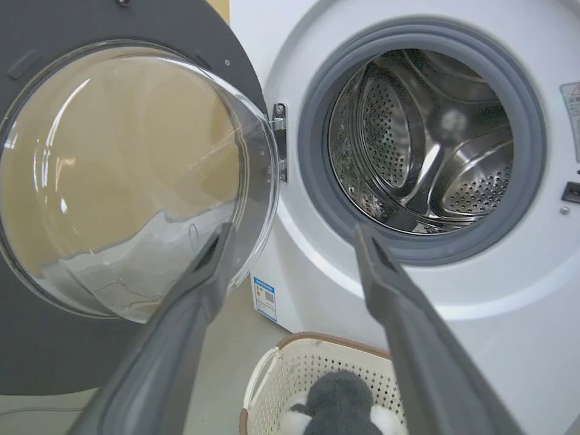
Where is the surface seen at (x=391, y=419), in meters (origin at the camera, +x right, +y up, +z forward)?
(0.173, -0.344, 0.496)

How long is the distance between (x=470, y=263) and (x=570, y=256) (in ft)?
0.35

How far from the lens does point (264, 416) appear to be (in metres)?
0.48

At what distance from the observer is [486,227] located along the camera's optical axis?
0.37m

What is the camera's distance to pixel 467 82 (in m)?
0.61

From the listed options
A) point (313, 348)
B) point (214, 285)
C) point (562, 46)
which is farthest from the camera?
point (313, 348)

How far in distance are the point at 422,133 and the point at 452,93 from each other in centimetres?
10.7

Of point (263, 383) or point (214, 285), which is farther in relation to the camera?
point (263, 383)

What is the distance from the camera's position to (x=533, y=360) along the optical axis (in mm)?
374

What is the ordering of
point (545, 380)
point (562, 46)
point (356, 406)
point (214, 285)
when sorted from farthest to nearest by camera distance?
point (356, 406), point (545, 380), point (562, 46), point (214, 285)

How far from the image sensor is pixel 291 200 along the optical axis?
569 millimetres

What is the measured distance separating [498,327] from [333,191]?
321 mm

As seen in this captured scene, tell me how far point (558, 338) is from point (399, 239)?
8.98 inches

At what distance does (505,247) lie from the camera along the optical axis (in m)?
0.36

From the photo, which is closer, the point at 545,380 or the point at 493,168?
the point at 545,380

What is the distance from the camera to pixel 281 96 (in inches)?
19.60

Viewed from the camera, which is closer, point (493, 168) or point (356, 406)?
point (356, 406)

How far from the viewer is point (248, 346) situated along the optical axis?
2.354ft

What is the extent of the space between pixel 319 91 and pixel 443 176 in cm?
45.1

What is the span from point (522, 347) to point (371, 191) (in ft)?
1.68

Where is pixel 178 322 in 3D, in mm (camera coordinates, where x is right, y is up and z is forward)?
(-27, -25, 71)

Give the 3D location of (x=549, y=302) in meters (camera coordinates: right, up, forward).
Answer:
(0.306, -0.101, 0.339)

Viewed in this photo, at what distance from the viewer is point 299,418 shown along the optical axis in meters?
0.50
